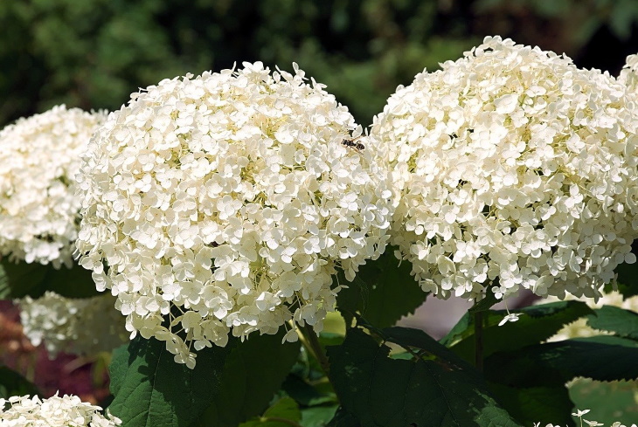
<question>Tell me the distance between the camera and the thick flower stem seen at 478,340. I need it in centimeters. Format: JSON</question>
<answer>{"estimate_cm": 83.8}</answer>
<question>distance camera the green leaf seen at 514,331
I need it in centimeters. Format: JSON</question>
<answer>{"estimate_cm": 89.2}</answer>
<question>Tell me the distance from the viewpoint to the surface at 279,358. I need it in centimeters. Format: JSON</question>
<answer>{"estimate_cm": 83.5}</answer>
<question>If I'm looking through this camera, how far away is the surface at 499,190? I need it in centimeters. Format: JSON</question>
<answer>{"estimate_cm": 73.3}</answer>
